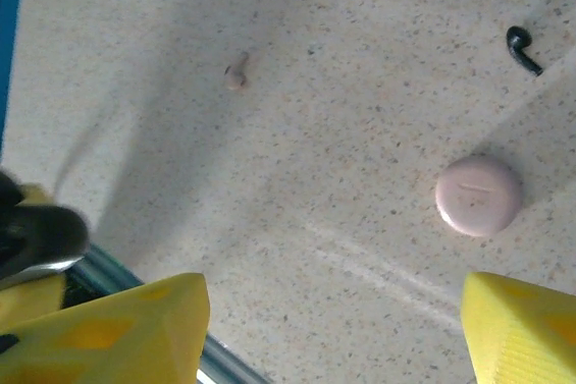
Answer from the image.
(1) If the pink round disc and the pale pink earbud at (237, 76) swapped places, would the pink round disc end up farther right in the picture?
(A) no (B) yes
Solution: (A)
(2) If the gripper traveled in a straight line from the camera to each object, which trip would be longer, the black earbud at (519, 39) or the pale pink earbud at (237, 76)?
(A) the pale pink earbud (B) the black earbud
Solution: (A)
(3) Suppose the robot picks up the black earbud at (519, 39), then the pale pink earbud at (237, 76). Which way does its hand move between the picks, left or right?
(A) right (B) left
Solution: (B)
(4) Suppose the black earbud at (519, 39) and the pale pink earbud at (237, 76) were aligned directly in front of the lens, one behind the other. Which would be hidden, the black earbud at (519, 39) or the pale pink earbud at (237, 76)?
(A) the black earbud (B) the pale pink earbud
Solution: (B)
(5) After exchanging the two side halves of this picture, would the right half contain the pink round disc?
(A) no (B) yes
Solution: (A)
